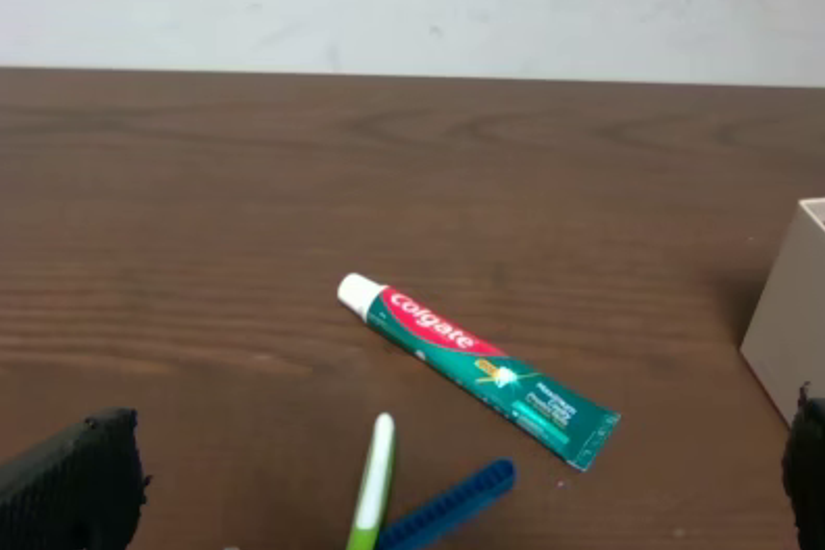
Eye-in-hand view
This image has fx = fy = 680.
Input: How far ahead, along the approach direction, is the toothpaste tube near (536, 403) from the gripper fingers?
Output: 15.1 centimetres.
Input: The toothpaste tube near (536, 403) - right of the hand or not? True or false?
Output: True.
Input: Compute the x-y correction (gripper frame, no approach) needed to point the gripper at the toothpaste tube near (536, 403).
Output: 3.7 centimetres to the right; 13.3 centimetres down.
